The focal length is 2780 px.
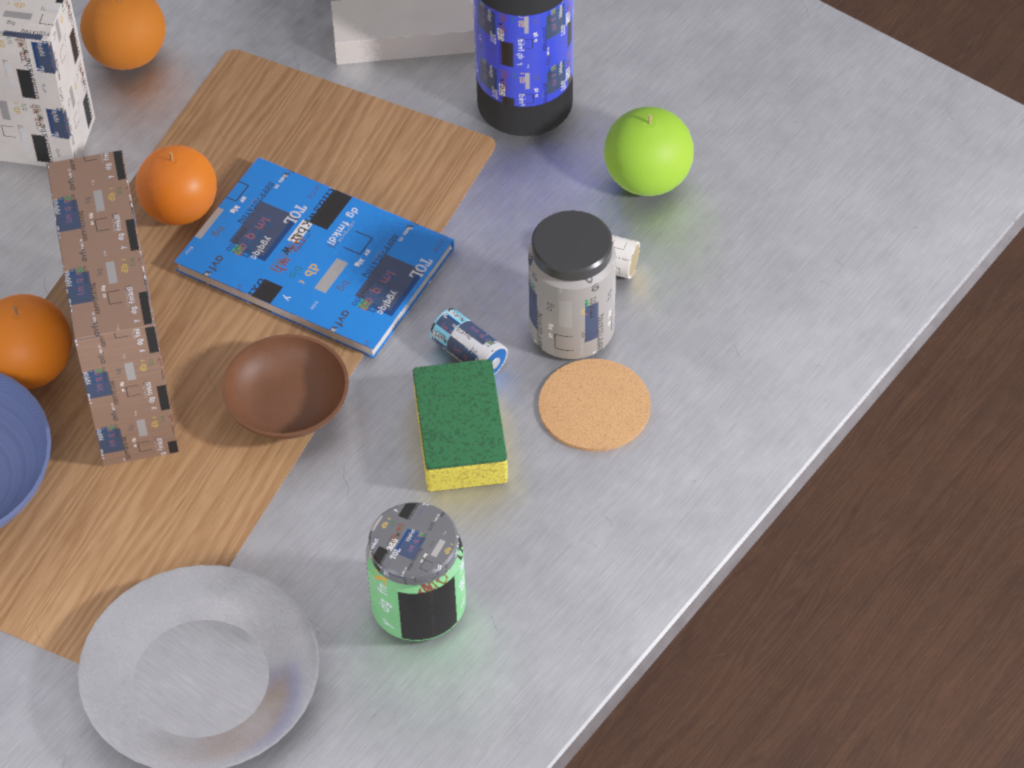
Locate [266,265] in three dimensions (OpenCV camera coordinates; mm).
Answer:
(-214, -103, 2421)

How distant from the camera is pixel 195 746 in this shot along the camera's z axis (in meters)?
2.142

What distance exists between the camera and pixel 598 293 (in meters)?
2.304

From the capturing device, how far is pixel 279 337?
2.355 metres

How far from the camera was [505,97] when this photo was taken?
8.163 ft

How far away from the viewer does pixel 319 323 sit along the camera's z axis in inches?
93.75

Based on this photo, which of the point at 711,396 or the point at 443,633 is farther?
the point at 711,396

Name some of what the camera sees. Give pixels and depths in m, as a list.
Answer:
- box (111, 308): 2.191 m
- bowl (285, 386): 2.353 m

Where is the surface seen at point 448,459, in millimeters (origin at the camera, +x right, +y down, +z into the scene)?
(-52, 62, 2265)

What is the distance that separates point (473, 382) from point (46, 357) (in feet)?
1.169

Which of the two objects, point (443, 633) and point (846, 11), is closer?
point (443, 633)

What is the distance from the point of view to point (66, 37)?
7.955 ft

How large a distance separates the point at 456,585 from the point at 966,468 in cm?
114.3

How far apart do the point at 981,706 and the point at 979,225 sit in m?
0.720

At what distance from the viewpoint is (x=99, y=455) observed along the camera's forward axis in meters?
2.318

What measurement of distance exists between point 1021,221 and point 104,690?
0.914 m

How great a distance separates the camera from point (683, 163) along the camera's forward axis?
2.439m
